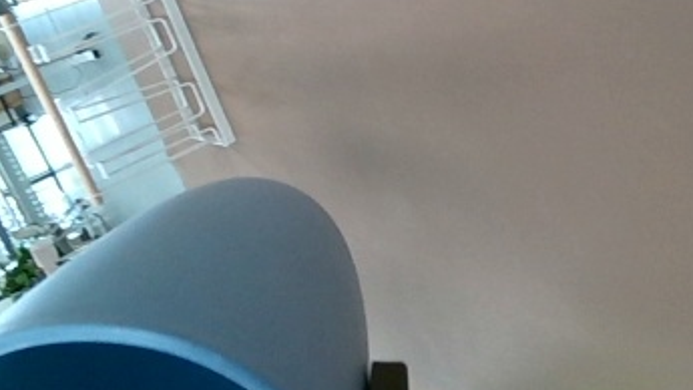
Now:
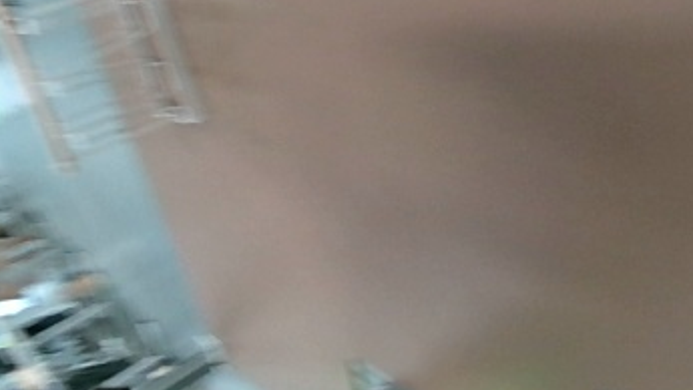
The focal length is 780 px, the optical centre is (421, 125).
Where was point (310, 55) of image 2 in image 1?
[324, 64]
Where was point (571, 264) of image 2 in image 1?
[628, 298]
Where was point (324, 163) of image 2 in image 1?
[352, 185]
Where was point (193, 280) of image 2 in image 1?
hidden
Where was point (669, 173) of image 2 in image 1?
out of view
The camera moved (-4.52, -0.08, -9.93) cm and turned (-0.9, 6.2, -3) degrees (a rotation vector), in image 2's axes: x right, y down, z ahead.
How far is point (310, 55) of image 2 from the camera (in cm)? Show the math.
Match in image 1: (324, 64)
Lens distortion: small
Without the rotation = (324, 64) rotated by (0.9, -6.2, 3) degrees = (240, 43)
Disparity in x = 240 − 310 = -70 px
Pixels from centre = 240 − 421 = -181 px
Depth = (focal length × move right − pixels from centre × move ahead) / disparity = (780 × (-4.52) − (-181) × (-9.93)) / (-70) = (-3525.6 − 1797.33) / (-70) = -5322.93 / (-70) = 76.0 cm
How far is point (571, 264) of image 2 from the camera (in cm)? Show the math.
Match in image 1: (628, 298)
Lens distortion: small
Without the rotation = (628, 298) rotated by (0.9, -6.2, 3) degrees = (531, 290)
Disparity in x = 531 − 571 = -40 px
Pixels from centre = 531 − 421 = 110 px
Depth = (focal length × move right − pixels from centre × move ahead) / disparity = (780 × (-4.52) − 110 × (-9.93)) / (-40) = (-3525.6 − (-1092.3)) / (-40) = -2433.3 / (-40) = 60.8 cm
